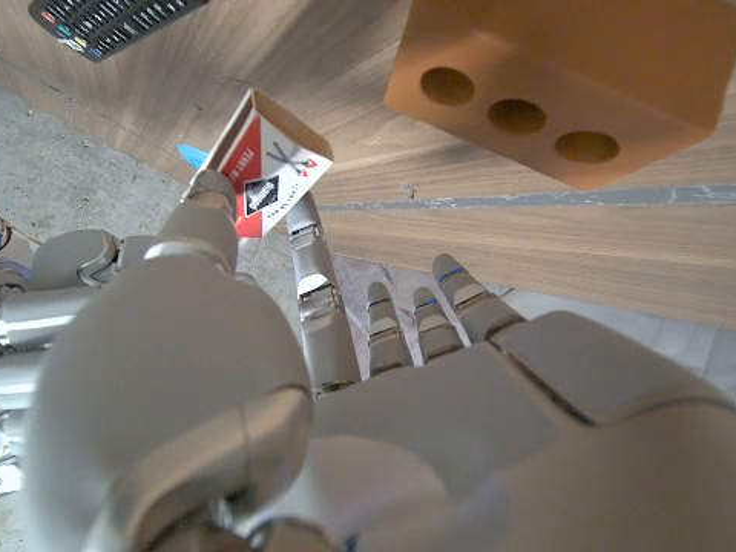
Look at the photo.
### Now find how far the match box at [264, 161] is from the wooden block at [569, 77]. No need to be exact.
10 centimetres

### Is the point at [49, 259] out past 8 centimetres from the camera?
Yes

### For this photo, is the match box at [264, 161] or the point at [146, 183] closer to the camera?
The match box at [264, 161]

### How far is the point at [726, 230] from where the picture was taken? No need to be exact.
22 centimetres

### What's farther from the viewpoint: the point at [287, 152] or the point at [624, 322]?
The point at [624, 322]

